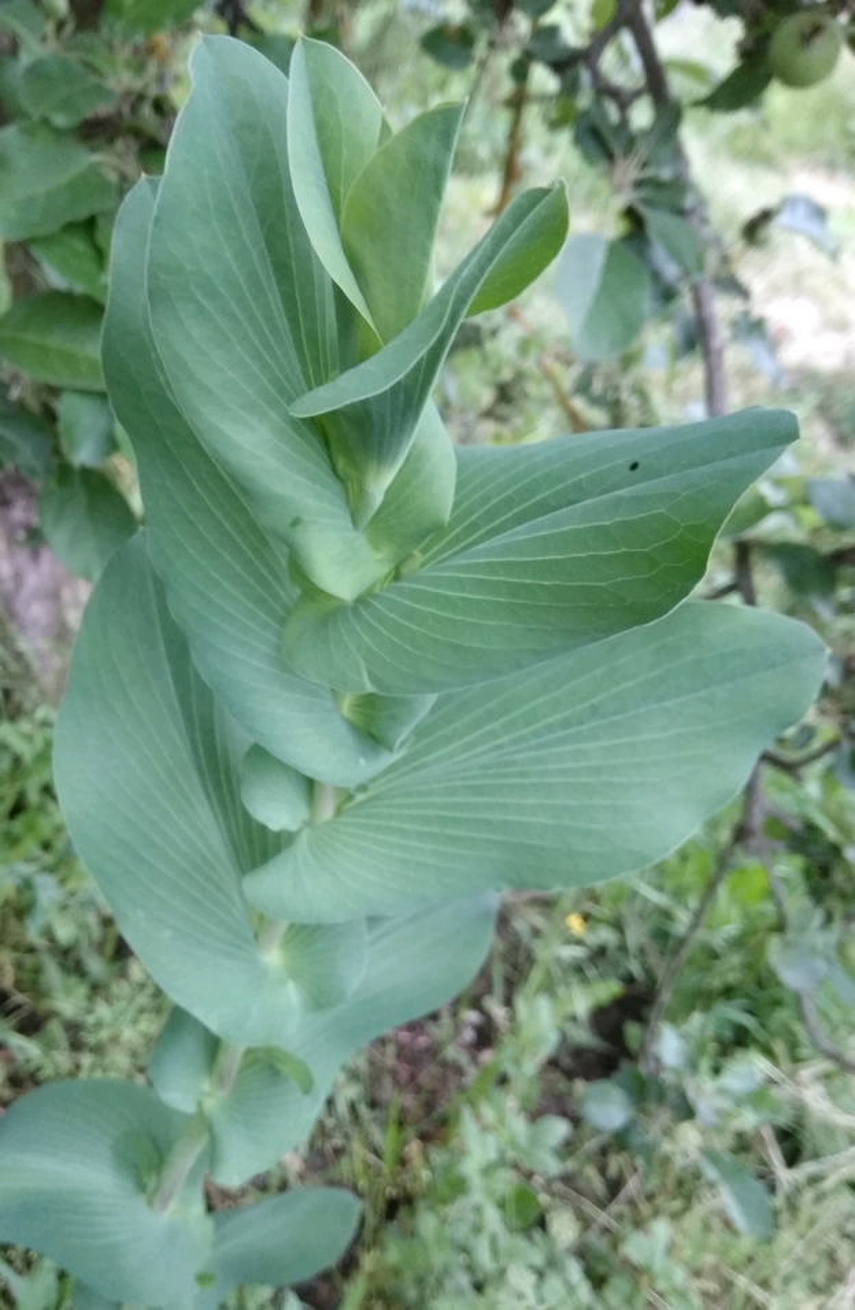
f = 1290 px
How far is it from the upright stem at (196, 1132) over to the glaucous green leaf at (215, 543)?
3.9 in
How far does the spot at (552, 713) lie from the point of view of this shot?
6.9 in
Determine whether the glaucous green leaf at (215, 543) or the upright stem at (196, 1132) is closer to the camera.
the glaucous green leaf
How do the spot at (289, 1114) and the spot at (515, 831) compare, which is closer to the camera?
the spot at (515, 831)
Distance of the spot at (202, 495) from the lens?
6.1 in
